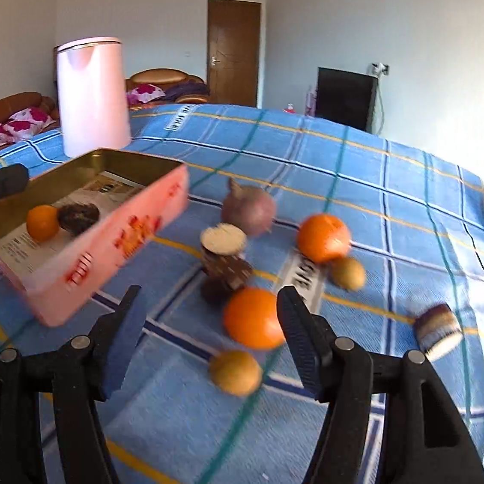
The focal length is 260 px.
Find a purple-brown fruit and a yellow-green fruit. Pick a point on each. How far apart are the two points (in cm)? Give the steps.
Purple-brown fruit: pixel (249, 208), depth ≈ 21.8 cm
Yellow-green fruit: pixel (234, 370), depth ≈ 11.9 cm
Offset in the image plane ≈ 8.9 cm
Depth offset = 21.8 - 11.9 = 9.9 cm
Total distance = sqrt(offset in the image plane^2 + depth offset^2) = sqrt(8.9^2 + 9.9^2) = 13.3 cm
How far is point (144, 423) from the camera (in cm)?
10.5
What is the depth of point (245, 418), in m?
0.110
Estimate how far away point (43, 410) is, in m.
0.098
